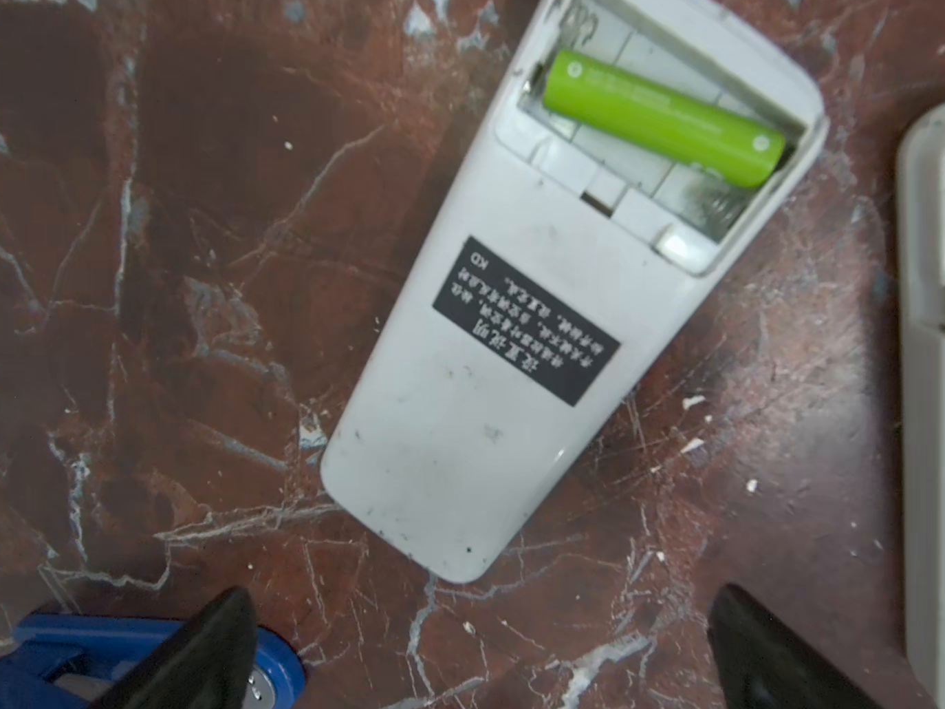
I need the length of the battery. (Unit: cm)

About 4.4 cm

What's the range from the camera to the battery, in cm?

About 8.6 cm

